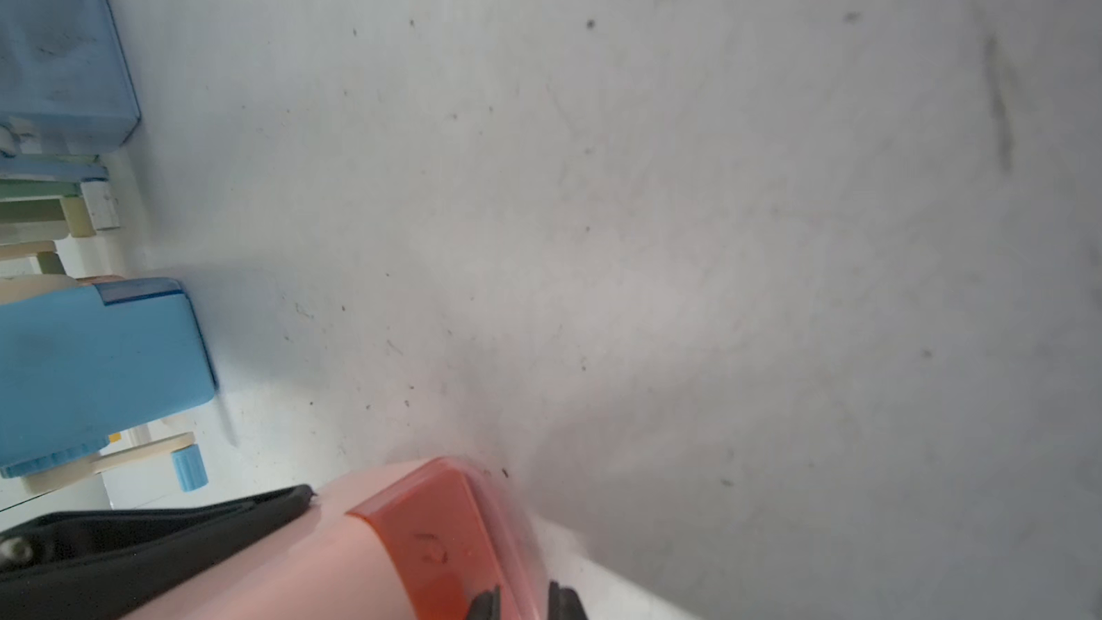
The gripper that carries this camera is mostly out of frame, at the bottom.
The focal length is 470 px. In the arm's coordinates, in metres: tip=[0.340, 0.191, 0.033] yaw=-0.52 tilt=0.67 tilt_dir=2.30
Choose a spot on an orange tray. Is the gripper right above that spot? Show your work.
Orange tray: pixel (446, 548)
Going straight down, the gripper lands at: (577, 561)
Gap right in the picture ≈ -0.024 m
Gap up in the picture ≈ 0.005 m
Picture right, in the arm's axes = (cos(yaw), sin(yaw)) = (cos(-0.52), sin(-0.52)) = (0.868, -0.497)
Picture up, in the arm's axes = (-sin(yaw), cos(yaw)) = (0.497, 0.868)
Move = gap right · picture right + gap up · picture up = -0.024 · (0.868, -0.497) + 0.005 · (0.497, 0.868) = (-0.018, 0.016) m
Goal = tip + move = (0.340, 0.191) + (-0.018, 0.016) = (0.322, 0.207) m
Distance to move = √((-0.018)² + 0.016²) = 0.024 m
Lined up (within 0.02 m)? 0.024 ≥ 0.02, so no
